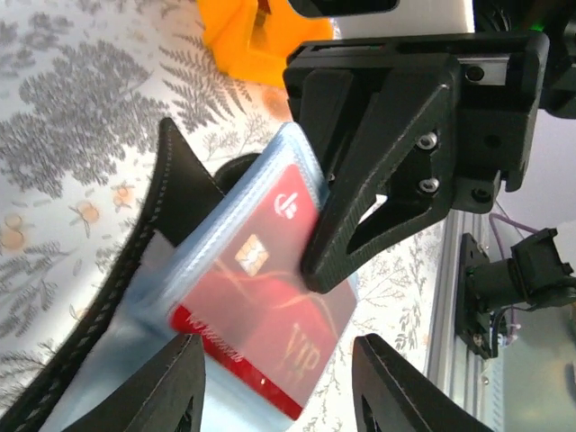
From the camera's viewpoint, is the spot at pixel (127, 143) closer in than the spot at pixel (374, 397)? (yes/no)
No.
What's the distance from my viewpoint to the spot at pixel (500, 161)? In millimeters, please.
155 mm.
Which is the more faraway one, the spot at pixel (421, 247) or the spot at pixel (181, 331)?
The spot at pixel (421, 247).
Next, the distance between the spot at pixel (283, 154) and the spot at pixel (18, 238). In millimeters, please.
193 mm.
